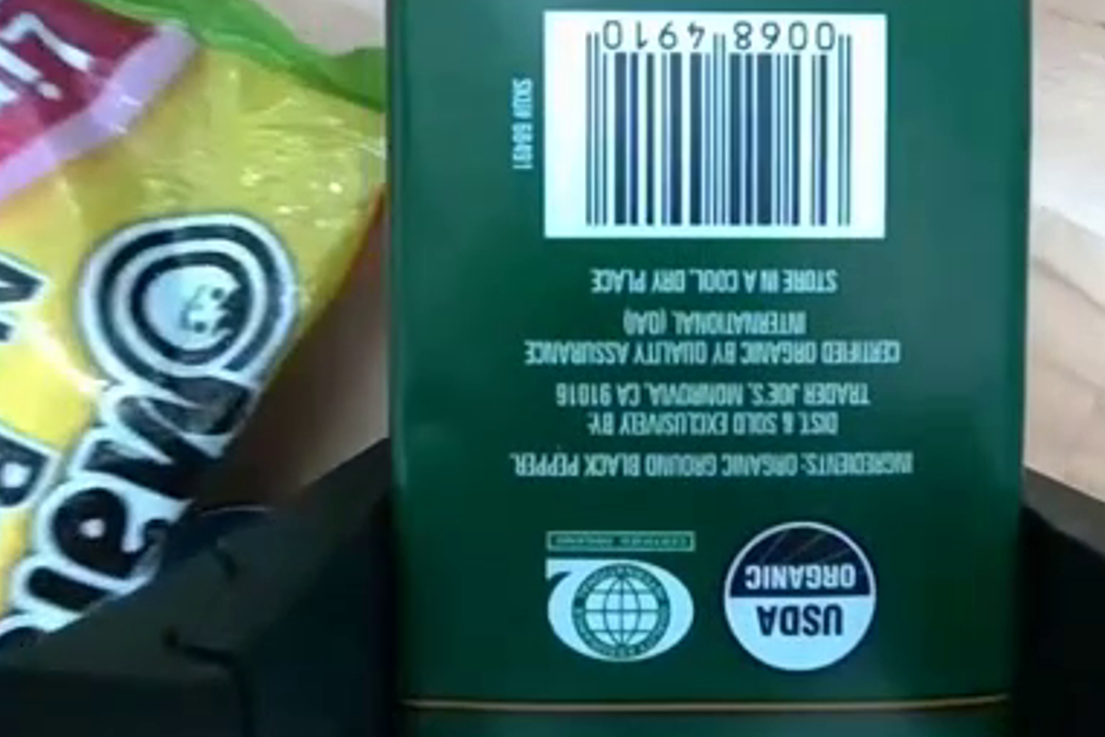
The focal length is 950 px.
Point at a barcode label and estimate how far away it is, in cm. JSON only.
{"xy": [712, 108], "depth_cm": 7.8}
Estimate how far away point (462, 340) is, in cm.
8.0
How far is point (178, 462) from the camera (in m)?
0.100
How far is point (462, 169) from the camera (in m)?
0.079
